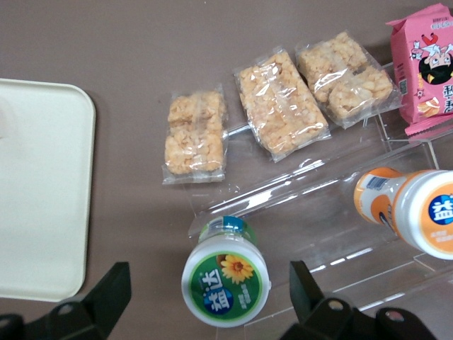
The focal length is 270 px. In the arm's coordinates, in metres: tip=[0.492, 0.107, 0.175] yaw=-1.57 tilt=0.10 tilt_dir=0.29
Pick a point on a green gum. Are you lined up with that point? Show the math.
Green gum: at (226, 280)
Spot straight below the gripper: (214, 257)
Gap right in the picture ≈ 0.007 m
Gap up in the picture ≈ -0.013 m
Picture right, in the arm's axes = (cos(yaw), sin(yaw)) = (cos(-1.57), sin(-1.57)) = (0.001, -1.000)
Picture up, in the arm's axes = (-sin(yaw), cos(yaw)) = (1.000, 0.001)
Move = gap right · picture right + gap up · picture up = 0.007 · (0.001, -1.000) + (-0.013) · (1.000, 0.001) = (-0.013, -0.007) m
Goal = tip + move = (0.492, 0.107) + (-0.013, -0.007) = (0.479, 0.100) m
Length of the move = √((-0.013)² + (-0.007)²) = 0.015 m
Lined up (within 0.02 m)? 0.015 < 0.02, so yes
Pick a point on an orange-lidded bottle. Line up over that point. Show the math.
Orange-lidded bottle: at (410, 210)
Spot straight below the gripper: (214, 257)
Gap right in the picture ≈ 0.120 m
Gap up in the picture ≈ 0.027 m
Picture right, in the arm's axes = (cos(yaw), sin(yaw)) = (cos(-1.57), sin(-1.57)) = (0.001, -1.000)
Picture up, in the arm's axes = (-sin(yaw), cos(yaw)) = (1.000, 0.001)
Move = gap right · picture right + gap up · picture up = 0.120 · (0.001, -1.000) + 0.027 · (1.000, 0.001) = (0.027, -0.120) m
Goal = tip + move = (0.492, 0.107) + (0.027, -0.120) = (0.519, -0.013) m
Length of the move = √(0.027² + (-0.120)²) = 0.123 m
Lined up to begin with (within 0.02 m)? 0.123 ≥ 0.02, so no
